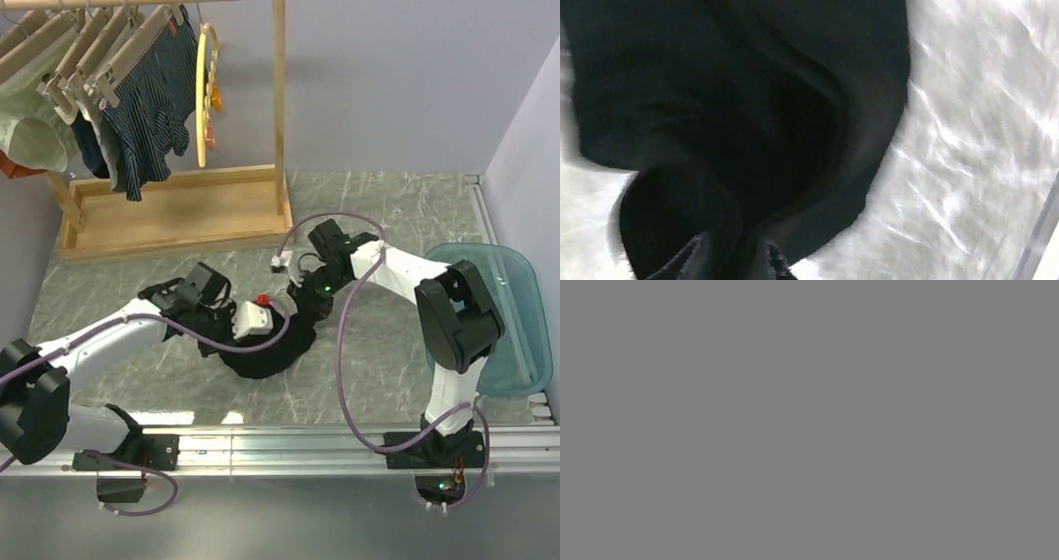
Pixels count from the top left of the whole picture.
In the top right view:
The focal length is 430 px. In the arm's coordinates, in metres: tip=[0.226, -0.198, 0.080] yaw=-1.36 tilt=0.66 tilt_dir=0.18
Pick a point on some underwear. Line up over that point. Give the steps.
Underwear: at (732, 62)
Where the gripper would land: (737, 204)
Gap right in the picture ≈ -0.002 m
Gap up in the picture ≈ 0.066 m
Picture right, in the arm's axes = (cos(yaw), sin(yaw)) = (cos(-1.36), sin(-1.36)) = (0.209, -0.978)
Picture up, in the arm's axes = (-sin(yaw), cos(yaw)) = (0.978, 0.209)
Move = gap right × picture right + gap up × picture up = -0.002 × (0.209, -0.978) + 0.066 × (0.978, 0.209) = (0.064, 0.016) m
Target = tip + move = (0.226, -0.198) + (0.064, 0.016) = (0.290, -0.182) m
Length of the move = √(0.064² + 0.016²) = 0.066 m
Lined up already (within 0.02 m)? 0.066 ≥ 0.02, so no
